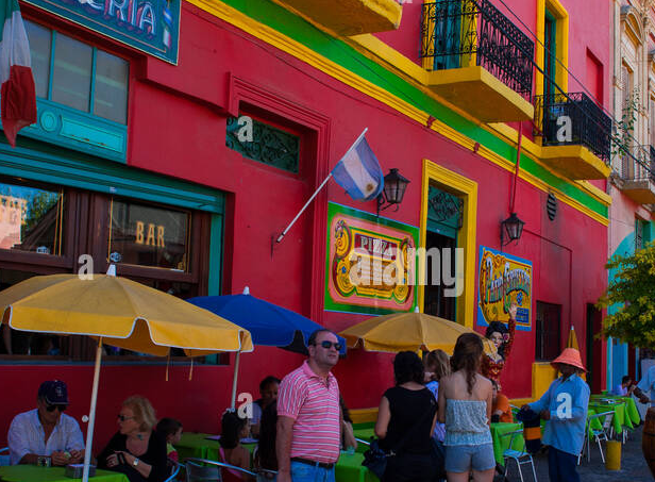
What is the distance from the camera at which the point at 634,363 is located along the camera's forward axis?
21.6 m

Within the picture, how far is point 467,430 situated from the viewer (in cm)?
605

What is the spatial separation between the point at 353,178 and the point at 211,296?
2.23m

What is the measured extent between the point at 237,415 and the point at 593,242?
13624mm

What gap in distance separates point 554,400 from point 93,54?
17.2 feet

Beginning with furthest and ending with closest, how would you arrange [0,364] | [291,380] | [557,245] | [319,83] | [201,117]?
[557,245] → [319,83] → [201,117] → [0,364] → [291,380]

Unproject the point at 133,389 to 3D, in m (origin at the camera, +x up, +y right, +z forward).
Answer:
(-1.36, -1.74, 7.89)

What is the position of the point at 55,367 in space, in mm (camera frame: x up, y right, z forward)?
(-1048, -2210, 7215)

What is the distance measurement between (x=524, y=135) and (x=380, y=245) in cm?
567

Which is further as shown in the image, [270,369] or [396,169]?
[396,169]

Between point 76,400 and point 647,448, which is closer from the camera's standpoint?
point 76,400

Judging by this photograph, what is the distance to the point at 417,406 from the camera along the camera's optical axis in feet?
19.6

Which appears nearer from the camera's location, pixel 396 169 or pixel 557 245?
pixel 396 169

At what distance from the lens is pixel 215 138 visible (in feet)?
29.1

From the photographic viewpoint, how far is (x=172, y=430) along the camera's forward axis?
676 cm

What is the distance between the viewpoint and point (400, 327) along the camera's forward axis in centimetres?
931

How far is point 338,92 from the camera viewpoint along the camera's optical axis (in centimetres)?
1075

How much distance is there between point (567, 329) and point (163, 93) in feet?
38.5

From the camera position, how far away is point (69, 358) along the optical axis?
7567 mm

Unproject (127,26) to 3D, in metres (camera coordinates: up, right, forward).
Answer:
(1.87, -1.74, 7.98)

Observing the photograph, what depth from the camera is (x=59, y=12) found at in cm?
745

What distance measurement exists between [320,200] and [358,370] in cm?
228

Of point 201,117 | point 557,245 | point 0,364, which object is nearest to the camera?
point 0,364
